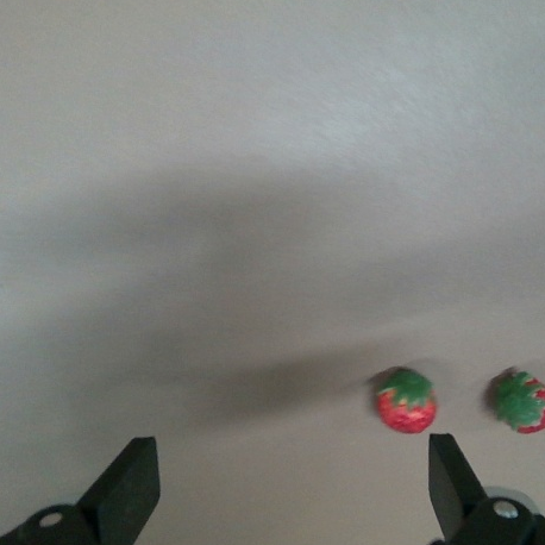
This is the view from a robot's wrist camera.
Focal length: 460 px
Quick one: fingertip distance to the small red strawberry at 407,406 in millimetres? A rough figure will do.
88
